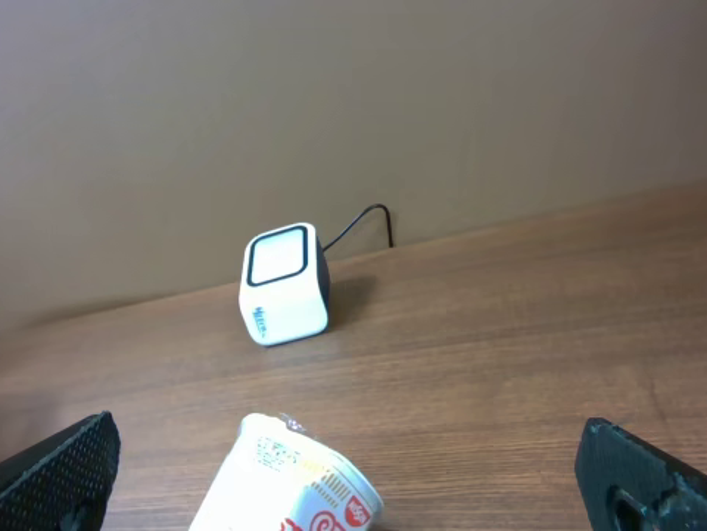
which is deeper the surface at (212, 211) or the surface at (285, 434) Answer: It would be the surface at (212, 211).
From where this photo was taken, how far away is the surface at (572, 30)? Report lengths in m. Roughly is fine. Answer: Close to 0.49 m.
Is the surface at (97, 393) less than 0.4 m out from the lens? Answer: No.
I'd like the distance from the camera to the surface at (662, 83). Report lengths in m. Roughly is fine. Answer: 0.50 m, roughly.
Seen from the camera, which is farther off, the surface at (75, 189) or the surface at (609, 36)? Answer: Farther: the surface at (75, 189)
